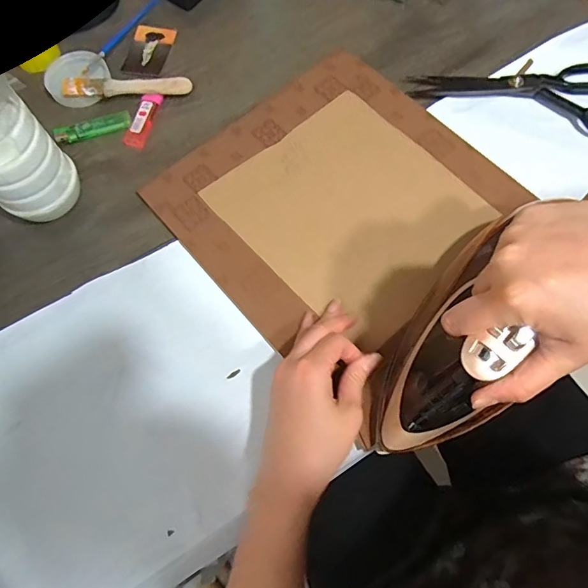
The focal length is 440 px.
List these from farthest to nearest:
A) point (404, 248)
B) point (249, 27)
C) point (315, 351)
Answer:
point (249, 27) > point (404, 248) > point (315, 351)

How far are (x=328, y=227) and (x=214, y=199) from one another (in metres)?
0.120

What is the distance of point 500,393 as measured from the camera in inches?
10.55

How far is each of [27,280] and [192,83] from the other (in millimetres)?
279

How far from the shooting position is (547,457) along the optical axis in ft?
1.508

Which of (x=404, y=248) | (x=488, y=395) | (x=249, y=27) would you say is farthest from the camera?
(x=249, y=27)

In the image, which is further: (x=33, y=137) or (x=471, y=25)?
(x=471, y=25)

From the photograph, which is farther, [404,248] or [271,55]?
[271,55]

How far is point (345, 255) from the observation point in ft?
1.423

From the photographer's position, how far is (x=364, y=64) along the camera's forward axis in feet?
1.663

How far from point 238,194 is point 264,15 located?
260 mm

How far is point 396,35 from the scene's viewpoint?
540 mm

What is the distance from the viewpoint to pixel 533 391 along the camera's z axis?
0.856 ft

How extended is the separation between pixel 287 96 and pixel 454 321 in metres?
0.342

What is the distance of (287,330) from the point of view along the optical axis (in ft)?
1.325

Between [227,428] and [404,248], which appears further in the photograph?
[404,248]

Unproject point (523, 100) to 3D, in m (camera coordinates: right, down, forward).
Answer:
(0.250, -0.211, 0.484)

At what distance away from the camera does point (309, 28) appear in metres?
0.540

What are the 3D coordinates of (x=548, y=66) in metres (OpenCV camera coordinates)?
(0.291, -0.260, 0.506)

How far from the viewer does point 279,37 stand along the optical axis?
53.7 centimetres

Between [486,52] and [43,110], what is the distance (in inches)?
20.39

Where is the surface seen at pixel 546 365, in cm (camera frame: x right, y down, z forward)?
(14.7, 4.2, 25.8)

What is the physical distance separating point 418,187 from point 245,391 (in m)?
0.266
